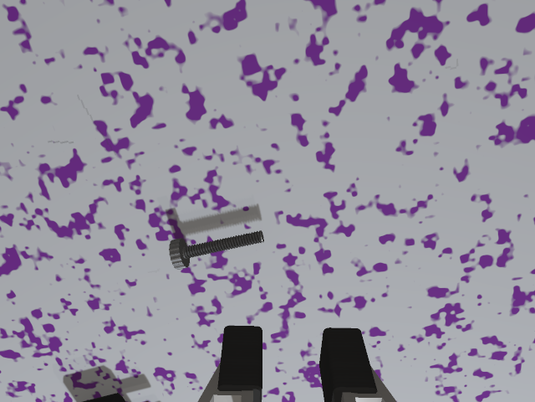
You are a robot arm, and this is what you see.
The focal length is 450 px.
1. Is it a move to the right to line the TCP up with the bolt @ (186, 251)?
no
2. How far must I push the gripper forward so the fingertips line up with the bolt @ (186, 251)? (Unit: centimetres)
approx. 9.1 cm
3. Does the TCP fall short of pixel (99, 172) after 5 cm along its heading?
yes
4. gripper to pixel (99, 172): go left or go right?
left
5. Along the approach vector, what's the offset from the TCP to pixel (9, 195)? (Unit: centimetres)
approx. 10.3 cm
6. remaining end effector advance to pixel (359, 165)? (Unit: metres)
approx. 0.100 m
